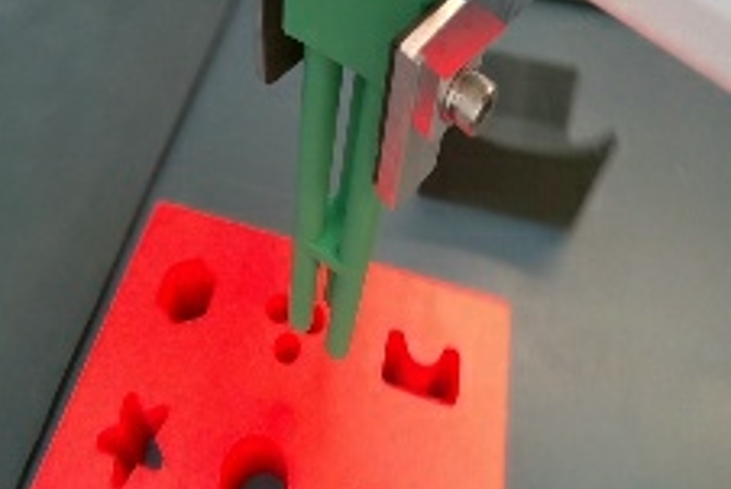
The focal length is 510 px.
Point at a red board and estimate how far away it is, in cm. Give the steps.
Pixel: (195, 383)
Endpoints: (66, 414), (506, 414)
Size in pixels = 506 − 66 = 440 px
True size ≈ 23.6 cm
Depth = focal length × true size ÷ size in pixels = 510 × 23.6 ÷ 440 = 27.4 cm
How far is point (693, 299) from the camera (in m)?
0.358
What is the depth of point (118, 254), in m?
0.373
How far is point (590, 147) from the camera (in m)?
0.337
